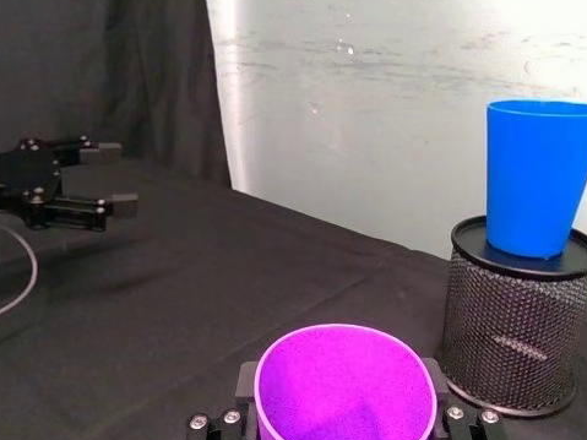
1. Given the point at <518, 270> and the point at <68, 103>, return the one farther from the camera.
The point at <68, 103> is deeper.
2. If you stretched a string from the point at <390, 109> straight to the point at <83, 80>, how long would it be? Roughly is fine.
Straight line: 54 cm.
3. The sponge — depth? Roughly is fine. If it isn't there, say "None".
None
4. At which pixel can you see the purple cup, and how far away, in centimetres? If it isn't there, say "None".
<343, 409>, 17 cm
